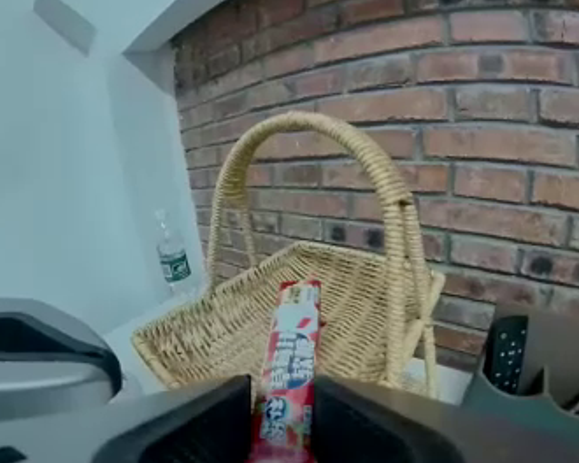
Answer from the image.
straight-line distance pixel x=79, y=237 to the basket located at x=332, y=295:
72.9 centimetres
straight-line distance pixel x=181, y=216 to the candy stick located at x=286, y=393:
79.6 centimetres
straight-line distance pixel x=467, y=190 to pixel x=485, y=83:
16.3 centimetres
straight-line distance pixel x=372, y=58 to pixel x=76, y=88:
73.6 centimetres
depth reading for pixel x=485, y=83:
31.0 centimetres
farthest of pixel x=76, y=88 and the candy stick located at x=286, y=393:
pixel x=76, y=88
